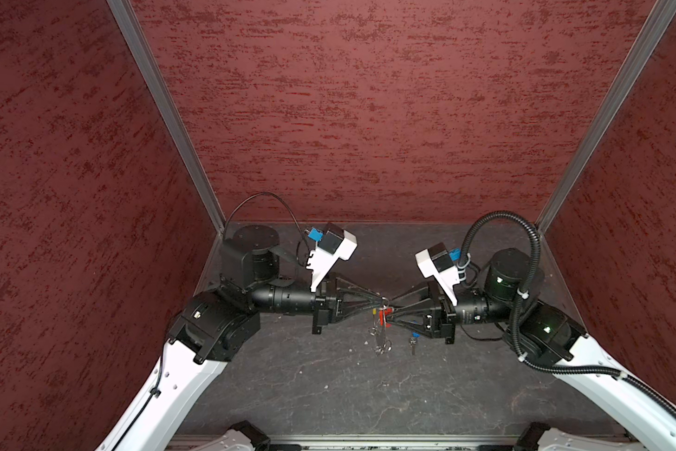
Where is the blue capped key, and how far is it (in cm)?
(415, 335), 95.1 cm
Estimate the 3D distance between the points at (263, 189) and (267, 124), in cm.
25.1
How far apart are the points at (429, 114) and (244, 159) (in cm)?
58.0
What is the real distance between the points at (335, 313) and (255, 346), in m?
0.55
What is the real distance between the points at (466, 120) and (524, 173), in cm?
30.2
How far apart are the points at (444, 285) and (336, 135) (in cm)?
67.0
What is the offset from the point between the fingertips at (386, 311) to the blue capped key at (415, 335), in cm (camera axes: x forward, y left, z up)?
40.7, -10.6, -13.5
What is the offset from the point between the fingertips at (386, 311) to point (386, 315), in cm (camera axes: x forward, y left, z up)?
-1.3, -0.1, -0.4
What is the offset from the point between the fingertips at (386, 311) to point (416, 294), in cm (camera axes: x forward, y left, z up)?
0.0, -5.0, 2.9
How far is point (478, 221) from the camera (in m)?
0.43
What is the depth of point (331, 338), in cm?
95.6
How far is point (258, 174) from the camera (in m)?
1.11
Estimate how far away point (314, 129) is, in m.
0.97
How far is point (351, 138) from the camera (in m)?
1.00
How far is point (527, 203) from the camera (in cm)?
120.6
